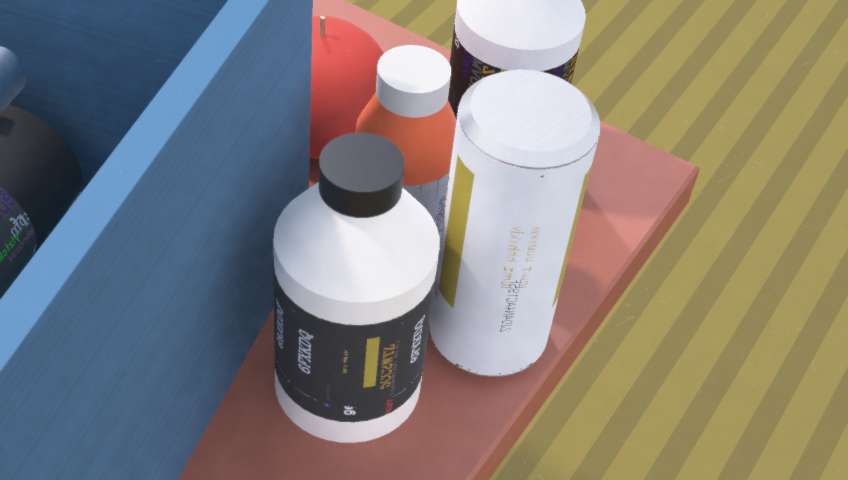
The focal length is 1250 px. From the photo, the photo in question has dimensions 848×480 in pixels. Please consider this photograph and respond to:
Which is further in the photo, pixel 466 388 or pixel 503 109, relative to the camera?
pixel 466 388

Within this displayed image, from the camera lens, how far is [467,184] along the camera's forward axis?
0.47 m

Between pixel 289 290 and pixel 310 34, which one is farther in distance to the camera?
pixel 310 34

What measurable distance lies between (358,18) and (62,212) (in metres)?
0.22

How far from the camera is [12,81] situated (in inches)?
18.37

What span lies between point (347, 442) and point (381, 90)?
14.5 centimetres

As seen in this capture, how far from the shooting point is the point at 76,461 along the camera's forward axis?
1.274 feet

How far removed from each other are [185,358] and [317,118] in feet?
0.53

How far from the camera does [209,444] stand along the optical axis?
20.03 inches

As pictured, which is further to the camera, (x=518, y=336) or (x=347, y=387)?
(x=518, y=336)

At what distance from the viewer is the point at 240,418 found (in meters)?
0.52

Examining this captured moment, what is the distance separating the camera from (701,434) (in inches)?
49.71

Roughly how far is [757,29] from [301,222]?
140.0 cm

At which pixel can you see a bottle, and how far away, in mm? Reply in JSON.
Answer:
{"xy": [353, 294], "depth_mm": 447}

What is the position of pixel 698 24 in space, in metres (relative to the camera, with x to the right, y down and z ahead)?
(0.378, -0.297, 1.724)

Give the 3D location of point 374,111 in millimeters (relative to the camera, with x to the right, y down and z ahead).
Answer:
(-20, -53, 517)

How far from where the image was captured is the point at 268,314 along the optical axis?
555 millimetres

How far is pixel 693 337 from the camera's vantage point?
1347 millimetres
